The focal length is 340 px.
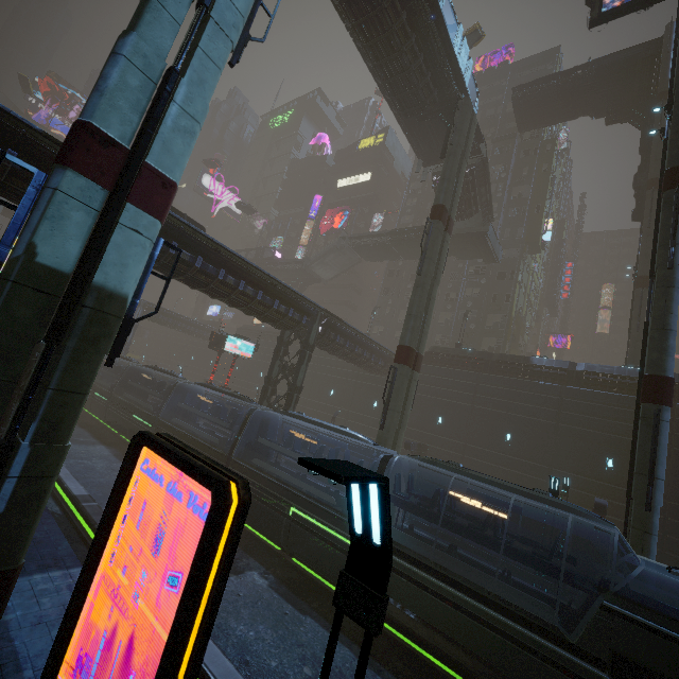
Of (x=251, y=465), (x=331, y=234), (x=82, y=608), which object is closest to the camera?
(x=82, y=608)

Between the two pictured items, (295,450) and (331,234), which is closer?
(295,450)

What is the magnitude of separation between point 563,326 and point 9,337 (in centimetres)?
7457

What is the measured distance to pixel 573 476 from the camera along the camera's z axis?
75.9ft

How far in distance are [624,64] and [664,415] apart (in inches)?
1376

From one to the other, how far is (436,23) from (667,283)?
20124mm

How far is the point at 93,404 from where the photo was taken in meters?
29.3

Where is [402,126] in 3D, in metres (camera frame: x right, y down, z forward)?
(5.37, -18.11, 28.91)

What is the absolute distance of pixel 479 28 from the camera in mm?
34500

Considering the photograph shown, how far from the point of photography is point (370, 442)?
14281 mm

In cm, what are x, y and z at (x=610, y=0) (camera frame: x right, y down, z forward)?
(1487, -1860, 1862)

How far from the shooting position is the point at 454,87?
24.1m

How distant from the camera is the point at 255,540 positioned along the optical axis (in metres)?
16.1

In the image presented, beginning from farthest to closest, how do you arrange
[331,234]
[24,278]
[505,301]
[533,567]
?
[331,234] → [505,301] → [533,567] → [24,278]

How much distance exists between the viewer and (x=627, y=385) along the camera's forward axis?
2334 centimetres

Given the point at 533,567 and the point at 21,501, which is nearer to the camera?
the point at 21,501

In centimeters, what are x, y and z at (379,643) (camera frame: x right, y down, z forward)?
(133, 1013, 1131)

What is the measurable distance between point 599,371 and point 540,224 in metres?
24.0

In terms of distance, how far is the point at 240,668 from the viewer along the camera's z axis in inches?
346

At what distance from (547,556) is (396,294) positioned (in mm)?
40897

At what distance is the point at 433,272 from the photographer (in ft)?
66.4

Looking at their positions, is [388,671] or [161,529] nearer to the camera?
[388,671]

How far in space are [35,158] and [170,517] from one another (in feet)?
51.1
